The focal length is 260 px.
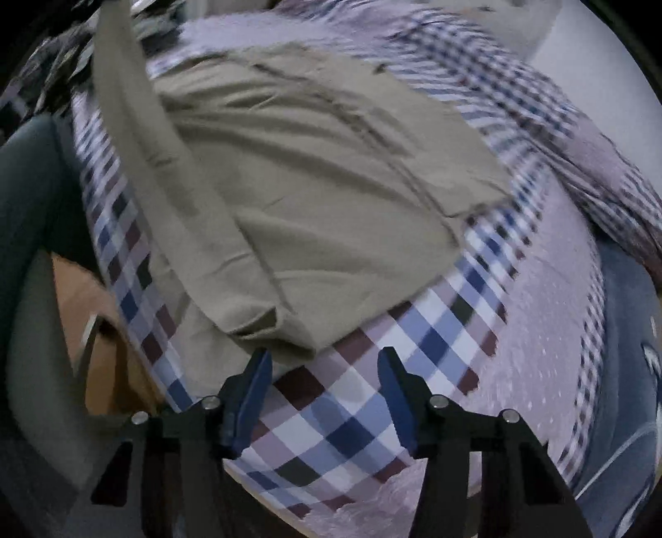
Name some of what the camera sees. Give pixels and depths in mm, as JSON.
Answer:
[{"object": "beige garment", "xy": [306, 195], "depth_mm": 217}, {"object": "checked bedspread", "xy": [372, 414], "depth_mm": 172}]

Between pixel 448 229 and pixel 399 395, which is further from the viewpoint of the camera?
pixel 448 229

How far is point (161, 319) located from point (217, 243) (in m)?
0.09

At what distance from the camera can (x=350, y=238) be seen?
21.0 cm

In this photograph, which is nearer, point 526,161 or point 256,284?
point 256,284

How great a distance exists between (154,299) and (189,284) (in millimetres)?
61

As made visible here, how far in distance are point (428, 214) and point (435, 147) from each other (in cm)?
17.3

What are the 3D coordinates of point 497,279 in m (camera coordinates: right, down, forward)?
(0.213, -0.011, 0.267)

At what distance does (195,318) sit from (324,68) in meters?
0.51

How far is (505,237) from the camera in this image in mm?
308

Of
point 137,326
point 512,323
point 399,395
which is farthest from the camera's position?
point 512,323

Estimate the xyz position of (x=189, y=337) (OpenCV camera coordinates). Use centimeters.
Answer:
(-10.0, 3.6, 16.3)

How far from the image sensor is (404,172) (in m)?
0.27

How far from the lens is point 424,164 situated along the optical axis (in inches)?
11.48

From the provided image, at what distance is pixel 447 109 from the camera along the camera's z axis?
0.40 meters

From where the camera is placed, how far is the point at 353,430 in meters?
0.17

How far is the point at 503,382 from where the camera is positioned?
20.7 centimetres

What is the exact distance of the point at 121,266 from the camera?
0.610 ft
